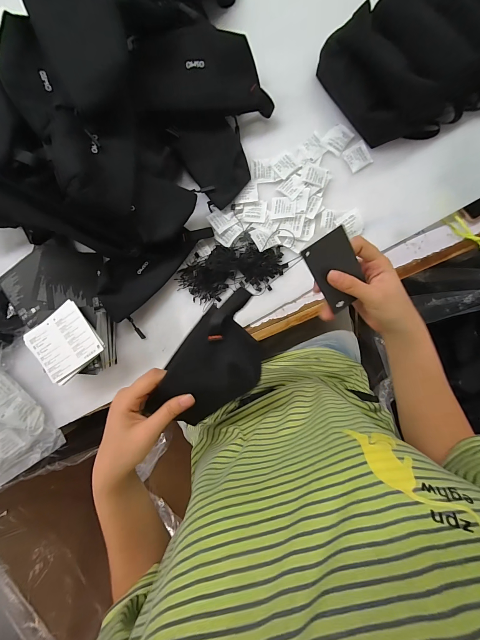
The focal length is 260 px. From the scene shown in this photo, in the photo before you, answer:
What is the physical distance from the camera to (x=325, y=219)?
0.447 m

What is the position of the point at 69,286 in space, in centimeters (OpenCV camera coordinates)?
(-29.2, -5.8, 45.3)

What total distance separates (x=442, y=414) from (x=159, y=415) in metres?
0.336

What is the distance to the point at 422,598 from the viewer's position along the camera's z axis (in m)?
0.153

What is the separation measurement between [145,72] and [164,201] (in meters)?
0.185

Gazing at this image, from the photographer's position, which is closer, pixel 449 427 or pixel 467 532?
pixel 467 532

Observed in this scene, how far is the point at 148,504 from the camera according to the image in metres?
0.326

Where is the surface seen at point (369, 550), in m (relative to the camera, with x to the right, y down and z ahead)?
(0.086, 0.153, 0.176)

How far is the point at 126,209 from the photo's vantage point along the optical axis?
0.379 meters

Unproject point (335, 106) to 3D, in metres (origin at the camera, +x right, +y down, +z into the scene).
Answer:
(0.158, -0.353, 0.438)

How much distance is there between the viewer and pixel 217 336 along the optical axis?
0.247 metres

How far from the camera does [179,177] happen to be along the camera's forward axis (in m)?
0.458

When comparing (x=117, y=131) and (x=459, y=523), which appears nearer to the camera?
(x=459, y=523)

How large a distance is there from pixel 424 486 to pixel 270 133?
0.520 metres

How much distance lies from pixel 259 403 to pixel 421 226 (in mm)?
394

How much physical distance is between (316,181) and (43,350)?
0.515 metres

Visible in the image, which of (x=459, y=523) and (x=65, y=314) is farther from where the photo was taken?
(x=65, y=314)

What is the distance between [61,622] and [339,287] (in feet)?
3.802

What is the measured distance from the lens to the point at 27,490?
0.745 meters

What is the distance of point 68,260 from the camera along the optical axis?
18.30 inches

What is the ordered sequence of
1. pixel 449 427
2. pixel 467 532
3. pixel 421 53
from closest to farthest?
pixel 467 532, pixel 449 427, pixel 421 53

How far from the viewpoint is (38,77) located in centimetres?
36.4

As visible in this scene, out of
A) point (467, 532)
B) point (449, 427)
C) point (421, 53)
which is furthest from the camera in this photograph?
point (421, 53)
